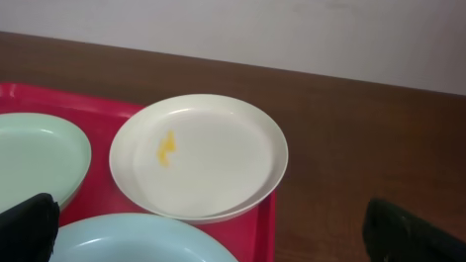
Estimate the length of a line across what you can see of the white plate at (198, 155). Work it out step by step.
Real size ≈ 18.4 cm
Opposite edges: (109, 158), (287, 158)
Size in the image = 287 − 109 = 178 px
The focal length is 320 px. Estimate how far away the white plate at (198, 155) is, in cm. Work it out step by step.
Depth = focal length × real size ÷ size in the image = 320 × 18.4 ÷ 178 = 33.1 cm
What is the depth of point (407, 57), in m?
0.579
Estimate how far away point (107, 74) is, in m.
0.543
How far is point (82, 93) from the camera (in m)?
0.483
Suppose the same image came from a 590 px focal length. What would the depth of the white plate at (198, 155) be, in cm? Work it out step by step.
Depth = focal length × real size ÷ size in the image = 590 × 18.4 ÷ 178 = 61.0 cm
